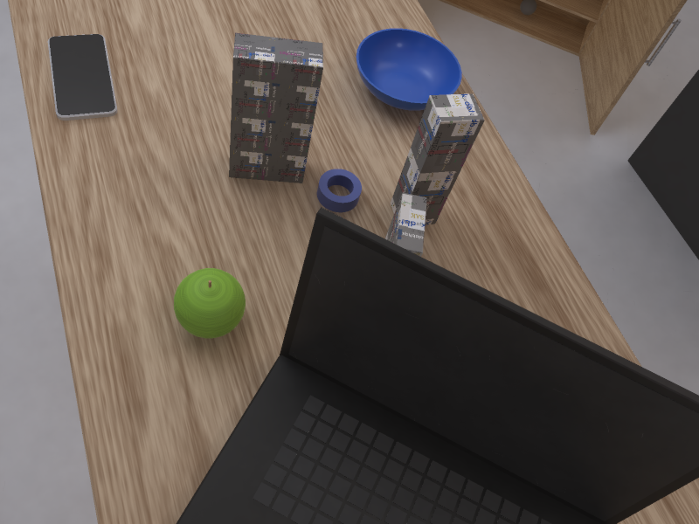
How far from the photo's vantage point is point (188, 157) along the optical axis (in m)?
0.80

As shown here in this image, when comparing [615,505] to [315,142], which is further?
[315,142]

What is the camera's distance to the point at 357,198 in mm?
793

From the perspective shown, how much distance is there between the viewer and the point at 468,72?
2.15 meters

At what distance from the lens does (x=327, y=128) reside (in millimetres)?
867

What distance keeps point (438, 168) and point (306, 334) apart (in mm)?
234

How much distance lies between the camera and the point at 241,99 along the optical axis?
2.269 ft

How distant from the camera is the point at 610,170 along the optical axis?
2.02 m

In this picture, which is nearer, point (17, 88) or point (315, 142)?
point (315, 142)

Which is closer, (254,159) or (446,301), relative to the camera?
(446,301)

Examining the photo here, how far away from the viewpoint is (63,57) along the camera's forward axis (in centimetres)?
84.4

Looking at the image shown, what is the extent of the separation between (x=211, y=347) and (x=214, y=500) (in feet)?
0.51

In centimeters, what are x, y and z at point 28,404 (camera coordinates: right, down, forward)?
(-65.1, 29.0, 135.3)

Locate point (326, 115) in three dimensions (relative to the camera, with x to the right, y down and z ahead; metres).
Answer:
(-0.031, -0.193, 0.880)

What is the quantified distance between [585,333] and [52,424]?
1069mm

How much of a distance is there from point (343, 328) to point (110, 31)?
1.872 feet

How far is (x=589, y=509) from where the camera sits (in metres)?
0.63
